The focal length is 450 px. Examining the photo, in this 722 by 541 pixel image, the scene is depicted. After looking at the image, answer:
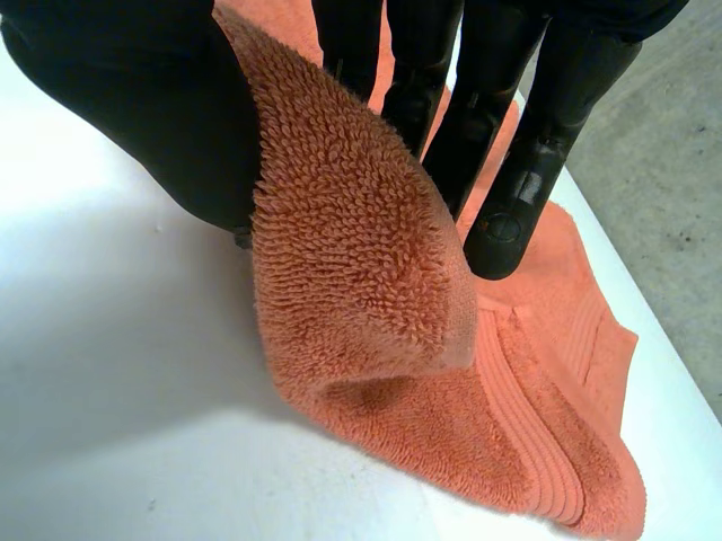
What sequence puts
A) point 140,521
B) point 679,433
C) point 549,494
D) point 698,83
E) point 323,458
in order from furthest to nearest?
point 698,83 → point 679,433 → point 549,494 → point 323,458 → point 140,521

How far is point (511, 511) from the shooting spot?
0.209 m

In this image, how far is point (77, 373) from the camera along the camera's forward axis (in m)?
0.127

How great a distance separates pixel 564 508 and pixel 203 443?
18.9 cm

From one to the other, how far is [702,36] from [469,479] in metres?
0.623

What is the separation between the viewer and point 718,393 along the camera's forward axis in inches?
21.49

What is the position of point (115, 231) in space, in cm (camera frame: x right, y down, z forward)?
(-8.4, -1.2, 15.4)

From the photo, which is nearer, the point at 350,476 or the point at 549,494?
the point at 350,476

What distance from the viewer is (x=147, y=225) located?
162mm

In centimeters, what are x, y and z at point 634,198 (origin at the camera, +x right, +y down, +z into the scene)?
(37.3, -9.2, 59.3)

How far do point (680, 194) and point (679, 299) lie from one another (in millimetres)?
134

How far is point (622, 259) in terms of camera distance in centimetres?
60.7

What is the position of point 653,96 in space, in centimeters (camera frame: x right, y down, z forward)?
(38.5, -22.2, 57.1)

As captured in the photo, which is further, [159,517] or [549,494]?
[549,494]

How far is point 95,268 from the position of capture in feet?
0.472

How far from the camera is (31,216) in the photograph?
5.50 inches

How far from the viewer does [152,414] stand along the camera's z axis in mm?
135

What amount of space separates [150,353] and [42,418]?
0.107 feet

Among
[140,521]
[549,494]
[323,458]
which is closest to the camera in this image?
[140,521]

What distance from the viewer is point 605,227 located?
61.9cm

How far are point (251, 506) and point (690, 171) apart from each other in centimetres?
63.9

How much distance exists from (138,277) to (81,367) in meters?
0.035

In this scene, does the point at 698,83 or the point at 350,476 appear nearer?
the point at 350,476
